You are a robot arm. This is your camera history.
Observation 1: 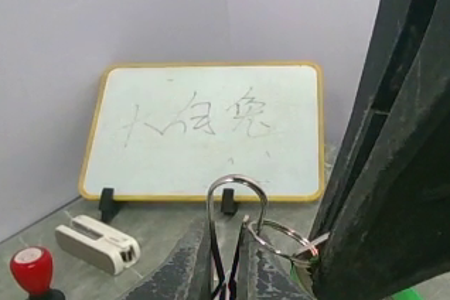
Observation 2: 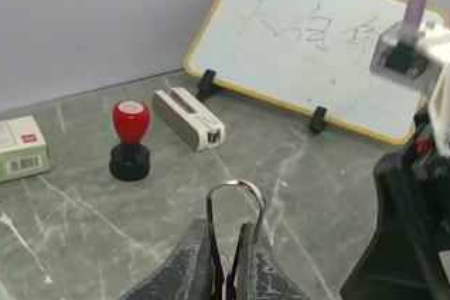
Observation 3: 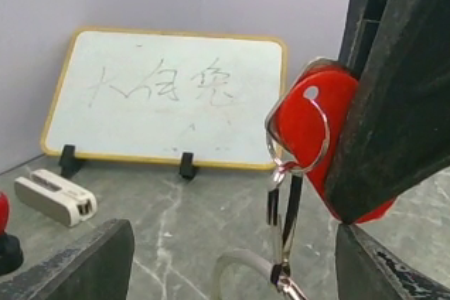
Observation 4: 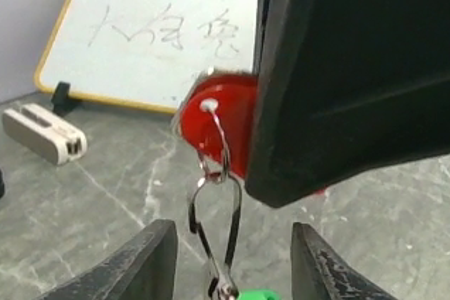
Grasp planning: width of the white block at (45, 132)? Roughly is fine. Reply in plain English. Roughly 4 centimeters.
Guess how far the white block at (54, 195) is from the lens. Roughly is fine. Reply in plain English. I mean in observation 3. Estimated at 59 centimeters.
